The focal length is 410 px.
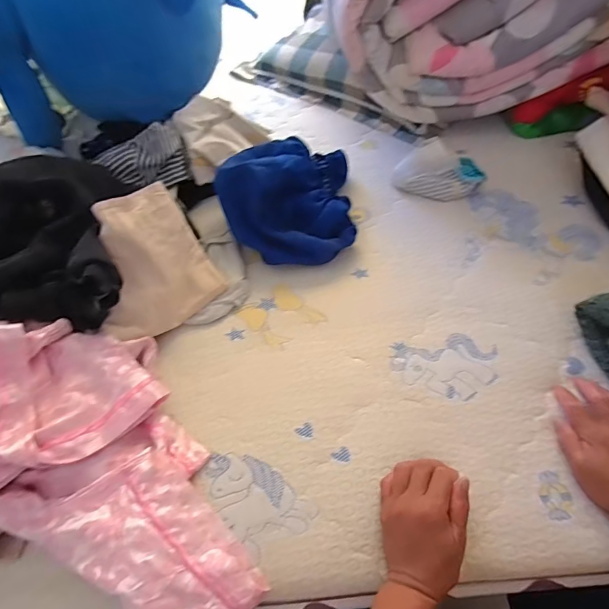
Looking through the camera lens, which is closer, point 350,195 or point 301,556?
point 301,556

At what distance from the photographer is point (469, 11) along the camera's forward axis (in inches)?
29.52

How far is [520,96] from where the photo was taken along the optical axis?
0.791 metres

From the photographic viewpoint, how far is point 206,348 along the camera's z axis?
1.922ft

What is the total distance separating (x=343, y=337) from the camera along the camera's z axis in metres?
0.577

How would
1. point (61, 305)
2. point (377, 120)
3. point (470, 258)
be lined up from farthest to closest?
point (377, 120)
point (470, 258)
point (61, 305)

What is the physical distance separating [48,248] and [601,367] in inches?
28.32

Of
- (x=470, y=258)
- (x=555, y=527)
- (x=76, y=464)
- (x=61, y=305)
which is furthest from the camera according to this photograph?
(x=470, y=258)

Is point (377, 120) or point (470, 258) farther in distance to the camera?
point (377, 120)

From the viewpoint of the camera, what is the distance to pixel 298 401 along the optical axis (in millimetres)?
520

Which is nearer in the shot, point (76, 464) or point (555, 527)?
point (555, 527)

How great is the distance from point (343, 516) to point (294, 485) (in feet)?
0.211

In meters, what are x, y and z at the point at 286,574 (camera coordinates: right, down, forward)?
(-0.018, 0.278, 0.405)

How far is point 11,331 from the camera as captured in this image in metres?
0.474

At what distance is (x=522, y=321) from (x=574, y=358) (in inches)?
3.18

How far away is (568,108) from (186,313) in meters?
0.792

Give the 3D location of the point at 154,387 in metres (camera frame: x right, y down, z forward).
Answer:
(-0.185, 0.105, 0.518)

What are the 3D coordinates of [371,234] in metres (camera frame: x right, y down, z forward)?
(0.111, -0.112, 0.686)

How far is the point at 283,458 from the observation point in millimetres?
477

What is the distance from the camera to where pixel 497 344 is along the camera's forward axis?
53.5cm

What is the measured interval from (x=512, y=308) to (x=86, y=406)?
562 mm

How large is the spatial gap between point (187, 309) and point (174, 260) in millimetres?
71

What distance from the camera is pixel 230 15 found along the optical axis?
1275 mm
